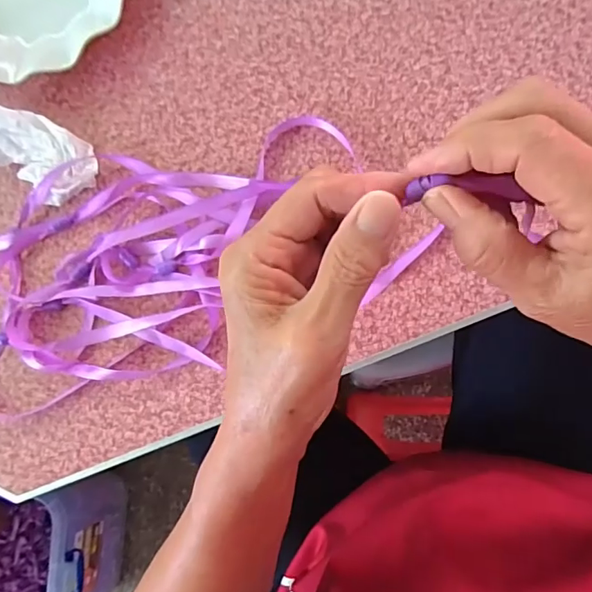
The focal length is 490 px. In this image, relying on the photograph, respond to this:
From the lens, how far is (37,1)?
0.414 meters

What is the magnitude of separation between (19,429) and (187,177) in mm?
232

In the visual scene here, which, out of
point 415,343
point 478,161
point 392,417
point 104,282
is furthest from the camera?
point 392,417

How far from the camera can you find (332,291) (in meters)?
0.189

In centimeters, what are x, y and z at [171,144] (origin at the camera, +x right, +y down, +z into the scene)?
(-9.2, -11.3, 38.7)

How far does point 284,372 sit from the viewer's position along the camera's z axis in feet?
0.641

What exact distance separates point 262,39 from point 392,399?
31.65 inches

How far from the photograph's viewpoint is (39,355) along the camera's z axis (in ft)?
1.269

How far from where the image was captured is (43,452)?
0.385 metres

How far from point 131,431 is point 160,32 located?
306 mm

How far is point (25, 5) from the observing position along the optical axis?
415mm

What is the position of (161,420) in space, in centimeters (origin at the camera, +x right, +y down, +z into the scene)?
(-9.7, 9.3, 36.7)

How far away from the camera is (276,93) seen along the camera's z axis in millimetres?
373

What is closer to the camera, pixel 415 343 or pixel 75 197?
pixel 415 343

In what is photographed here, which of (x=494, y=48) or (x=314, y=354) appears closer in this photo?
(x=314, y=354)

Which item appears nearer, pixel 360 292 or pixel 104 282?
pixel 360 292

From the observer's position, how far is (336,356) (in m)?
0.191

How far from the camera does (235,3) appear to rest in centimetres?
38.7

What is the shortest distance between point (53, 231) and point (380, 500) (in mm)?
338

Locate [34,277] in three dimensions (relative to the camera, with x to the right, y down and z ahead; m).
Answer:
(-0.202, -0.012, 0.402)

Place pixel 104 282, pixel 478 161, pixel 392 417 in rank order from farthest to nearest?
pixel 392 417 → pixel 104 282 → pixel 478 161

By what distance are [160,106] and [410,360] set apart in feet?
1.998

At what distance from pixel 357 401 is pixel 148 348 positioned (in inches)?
28.57
